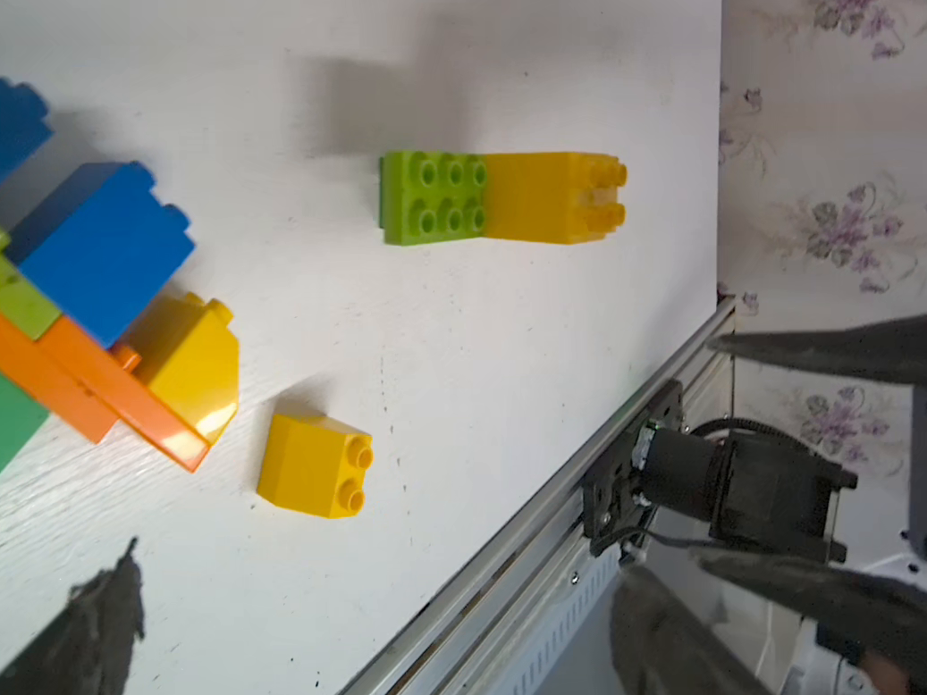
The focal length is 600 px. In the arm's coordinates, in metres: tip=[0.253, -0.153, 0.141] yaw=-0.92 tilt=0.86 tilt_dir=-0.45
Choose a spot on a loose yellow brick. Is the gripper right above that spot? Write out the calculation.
Loose yellow brick: pixel (316, 464)
Going straight down, the gripper lands at: (109, 422)
Error right in the image ≈ 0.084 m
Error up in the image ≈ -0.043 m
Image right, in the arm's axes = (cos(yaw), sin(yaw)) = (cos(-0.92), sin(-0.92)) = (0.606, -0.796)
Image up, in the arm's axes = (-sin(yaw), cos(yaw)) = (0.796, 0.606)
Move = error right * image right + error up * image up = 0.084 * (0.606, -0.796) + (-0.043) * (0.796, 0.606) = (0.017, -0.093) m
New position = tip + move = (0.253, -0.153) + (0.017, -0.093) = (0.270, -0.246) m
Distance to move = sqrt(0.017^2 + (-0.093)^2) = 0.095 m
Lined up (within 0.02 m)? 0.095 >= 0.02, so no
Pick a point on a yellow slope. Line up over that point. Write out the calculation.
Yellow slope: pixel (191, 368)
Going straight down, the gripper lands at: (109, 422)
Error right in the image ≈ 0.026 m
Error up in the image ≈ 0.009 m
Image right, in the arm's axes = (cos(yaw), sin(yaw)) = (cos(-0.92), sin(-0.92)) = (0.606, -0.796)
Image up, in the arm's axes = (-sin(yaw), cos(yaw)) = (0.796, 0.606)
Move = error right * image right + error up * image up = 0.026 * (0.606, -0.796) + 0.009 * (0.796, 0.606) = (0.023, -0.015) m
New position = tip + move = (0.253, -0.153) + (0.023, -0.015) = (0.276, -0.168) m
Distance to move = sqrt(0.023^2 + (-0.015)^2) = 0.027 m
Lined up before moving (within 0.02 m)? 0.027 >= 0.02, so no
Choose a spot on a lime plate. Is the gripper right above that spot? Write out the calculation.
Lime plate: pixel (433, 194)
Going straight down, the gripper lands at: (109, 422)
Error right in the image ≈ 0.110 m
Error up in the image ≈ 0.058 m
Image right, in the arm's axes = (cos(yaw), sin(yaw)) = (cos(-0.92), sin(-0.92)) = (0.606, -0.796)
Image up, in the arm's axes = (-sin(yaw), cos(yaw)) = (0.796, 0.606)
Move = error right * image right + error up * image up = 0.110 * (0.606, -0.796) + 0.058 * (0.796, 0.606) = (0.113, -0.052) m
New position = tip + move = (0.253, -0.153) + (0.113, -0.052) = (0.366, -0.205) m
Distance to move = sqrt(0.113^2 + (-0.052)^2) = 0.124 m
Lined up (within 0.02 m)? 0.124 >= 0.02, so no
